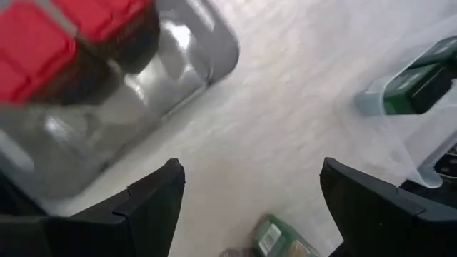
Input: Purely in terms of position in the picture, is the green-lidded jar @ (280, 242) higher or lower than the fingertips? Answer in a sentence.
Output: In the picture, the green-lidded jar @ (280, 242) appears lower than the fingertips.
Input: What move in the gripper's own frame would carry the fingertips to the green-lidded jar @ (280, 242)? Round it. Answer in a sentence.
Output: Measured from the fingertips in the gripper frame, the green-lidded jar @ (280, 242) lies 4 centimeters to the right, 13 centimeters down and 8 centimeters forward.
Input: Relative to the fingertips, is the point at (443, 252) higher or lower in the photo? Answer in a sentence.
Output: In the photo, the point at (443, 252) appears lower than the fingertips.
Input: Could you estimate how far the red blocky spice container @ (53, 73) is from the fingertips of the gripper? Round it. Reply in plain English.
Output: Straight-line range from the fingertips to the red blocky spice container @ (53, 73): 17 centimeters.
